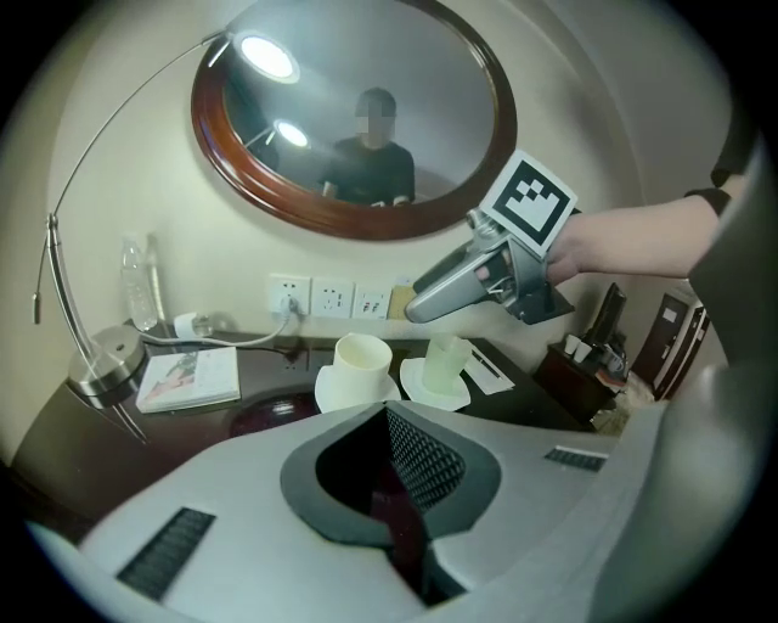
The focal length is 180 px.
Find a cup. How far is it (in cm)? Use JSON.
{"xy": [446, 358], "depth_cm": 28.7}
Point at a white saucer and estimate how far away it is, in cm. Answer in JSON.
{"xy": [411, 369], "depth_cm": 37.9}
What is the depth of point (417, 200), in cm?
36.4
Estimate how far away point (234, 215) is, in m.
0.28
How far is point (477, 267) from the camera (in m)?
0.15
